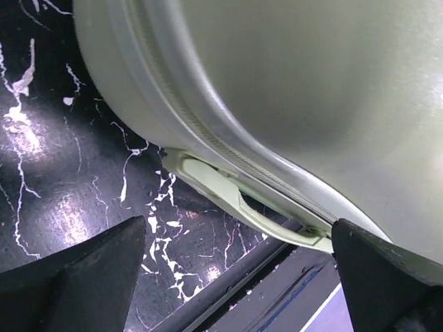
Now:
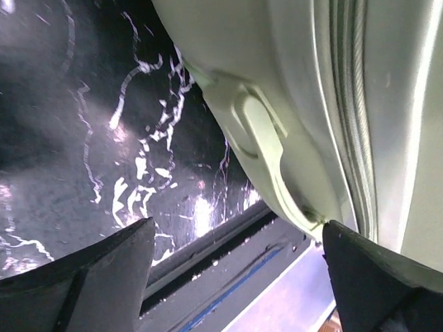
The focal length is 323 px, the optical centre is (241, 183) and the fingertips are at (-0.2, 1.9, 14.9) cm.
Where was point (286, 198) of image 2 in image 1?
[263, 221]
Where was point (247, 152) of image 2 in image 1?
[212, 195]
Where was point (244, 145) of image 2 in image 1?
[206, 191]
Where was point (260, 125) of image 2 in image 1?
[202, 174]
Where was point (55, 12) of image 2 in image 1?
[65, 138]
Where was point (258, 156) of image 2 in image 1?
[216, 195]
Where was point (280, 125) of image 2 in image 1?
[228, 171]
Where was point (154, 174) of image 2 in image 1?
[166, 227]
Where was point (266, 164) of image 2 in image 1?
[224, 200]
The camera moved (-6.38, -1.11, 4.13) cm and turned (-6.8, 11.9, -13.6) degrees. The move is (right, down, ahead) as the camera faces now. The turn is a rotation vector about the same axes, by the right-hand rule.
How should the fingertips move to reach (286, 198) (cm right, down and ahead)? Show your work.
In image 1: (263, 221)
Lens distortion: small
Corrected for the turn = (263, 221) rotated by (6.8, -11.9, 13.6) degrees = (191, 179)
Shift in x = 191 - 286 = -95 px
Pixels from centre = 191 - 241 = -50 px
Depth = (focal length × move right - pixels from centre × move ahead) / shift = (323 × (-6.38) - (-50) × 4.13) / (-95) = (-2060.74 - (-206.5)) / (-95) = -1854.24 / (-95) = 19.5 cm
Right of the camera = (x - centre x) × depth / focal length = (286 - 241) × 19.5 / 323 = 2.7 cm
Down from the camera = (y - centre y) × depth / focal length = (198 - 183) × 19.5 / 323 = 0.9 cm
From the fingertips = (right, down, depth) - fingertips = (2.7, 0.9, 19.5) - (-0.2, 1.9, 14.9) = (2.9, -1.0, 4.6) cm
Is that point where the fingertips would close? no
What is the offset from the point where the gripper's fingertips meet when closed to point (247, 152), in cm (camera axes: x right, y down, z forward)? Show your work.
In image 1: (212, 195)
Lens distortion: small
Corrected for the turn = (212, 195) rotated by (6.8, -11.9, 13.6) degrees = (145, 141)
Shift in x = 145 - 247 = -102 px
Pixels from centre = 145 - 241 = -96 px
Depth = (focal length × move right - pixels from centre × move ahead) / shift = (323 × (-6.38) - (-96) × 4.13) / (-102) = (-2060.74 - (-396.48)) / (-102) = -1664.26 / (-102) = 16.3 cm
Right of the camera = (x - centre x) × depth / focal length = (247 - 241) × 16.3 / 323 = 0.3 cm
Down from the camera = (y - centre y) × depth / focal length = (152 - 183) × 16.3 / 323 = -1.6 cm
From the fingertips = (right, down, depth) - fingertips = (0.3, -1.6, 16.3) - (-0.2, 1.9, 14.9) = (0.5, -3.5, 1.4) cm
Is that point where the fingertips would close? no
